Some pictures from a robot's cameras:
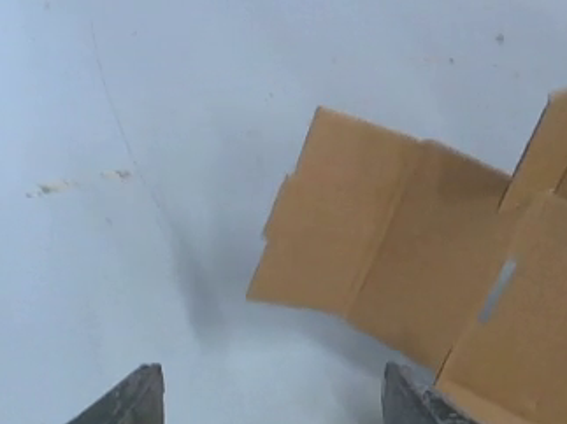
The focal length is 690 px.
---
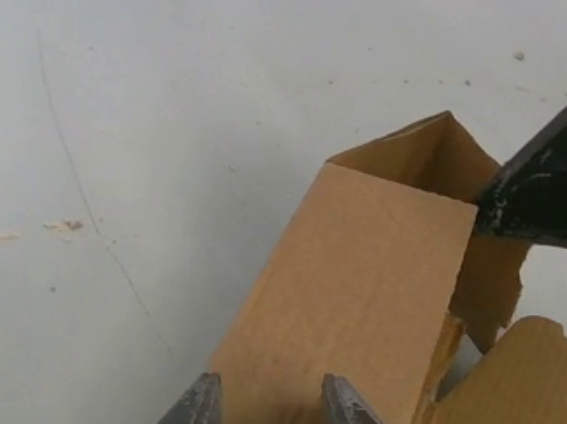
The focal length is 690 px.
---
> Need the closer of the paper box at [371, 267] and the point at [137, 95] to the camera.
The paper box at [371, 267] is the nearer one.
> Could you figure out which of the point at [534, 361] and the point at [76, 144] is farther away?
The point at [76, 144], it's more distant.
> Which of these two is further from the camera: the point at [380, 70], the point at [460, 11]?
Farther: the point at [460, 11]
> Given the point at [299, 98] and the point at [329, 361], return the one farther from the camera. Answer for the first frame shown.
The point at [299, 98] lies farther out.
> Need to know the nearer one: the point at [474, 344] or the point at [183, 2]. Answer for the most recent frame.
The point at [474, 344], it seems.
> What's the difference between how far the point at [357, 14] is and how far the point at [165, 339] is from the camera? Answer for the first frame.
Roughly 9.3 inches.
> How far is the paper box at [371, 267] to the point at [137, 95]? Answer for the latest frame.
~9.9 inches
